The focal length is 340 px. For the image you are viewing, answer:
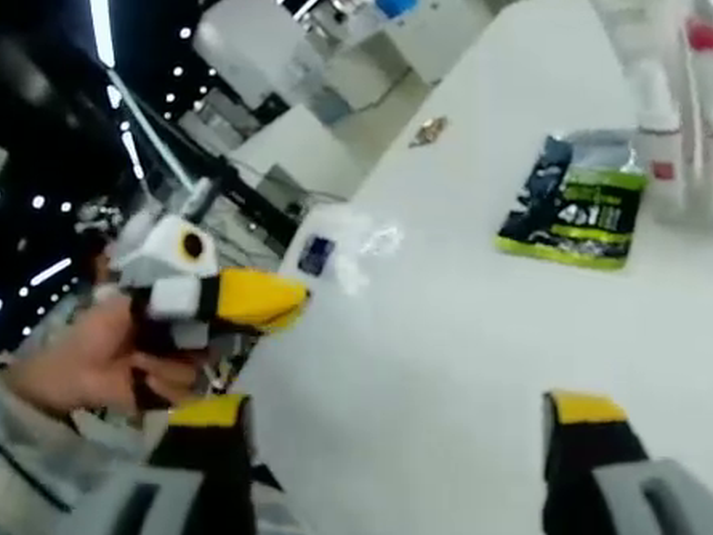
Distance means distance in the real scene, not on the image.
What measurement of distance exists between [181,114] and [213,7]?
2027 mm

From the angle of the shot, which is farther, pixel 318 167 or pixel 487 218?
pixel 318 167

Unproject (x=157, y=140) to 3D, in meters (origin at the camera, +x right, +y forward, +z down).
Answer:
(-0.289, 0.392, -0.173)

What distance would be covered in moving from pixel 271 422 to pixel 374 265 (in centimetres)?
20.9

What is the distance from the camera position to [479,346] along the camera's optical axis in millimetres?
221

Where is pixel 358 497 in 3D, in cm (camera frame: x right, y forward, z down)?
(-0.4, 21.0, 17.3)

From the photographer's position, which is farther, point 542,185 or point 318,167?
point 318,167

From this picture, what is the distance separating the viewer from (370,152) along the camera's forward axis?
2.53 meters

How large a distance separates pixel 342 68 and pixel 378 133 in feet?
3.61

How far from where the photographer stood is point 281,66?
3.62m

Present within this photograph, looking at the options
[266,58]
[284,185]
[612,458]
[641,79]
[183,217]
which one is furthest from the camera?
[266,58]

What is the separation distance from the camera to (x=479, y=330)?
0.752ft

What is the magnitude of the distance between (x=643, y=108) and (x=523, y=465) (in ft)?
0.70

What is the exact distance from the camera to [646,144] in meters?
0.13

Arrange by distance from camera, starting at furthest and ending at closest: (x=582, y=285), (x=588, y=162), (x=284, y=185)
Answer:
(x=284, y=185) → (x=588, y=162) → (x=582, y=285)

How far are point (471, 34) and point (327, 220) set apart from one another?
8.651 feet

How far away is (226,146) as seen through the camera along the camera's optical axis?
503.7cm

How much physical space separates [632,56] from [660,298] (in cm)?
14.4

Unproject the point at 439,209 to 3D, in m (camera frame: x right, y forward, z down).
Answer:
(0.088, 0.346, -0.062)

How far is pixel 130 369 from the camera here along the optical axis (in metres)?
0.20

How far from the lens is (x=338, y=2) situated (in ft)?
12.41

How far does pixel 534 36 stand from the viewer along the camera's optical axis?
1.481 feet

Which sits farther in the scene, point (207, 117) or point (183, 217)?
point (207, 117)
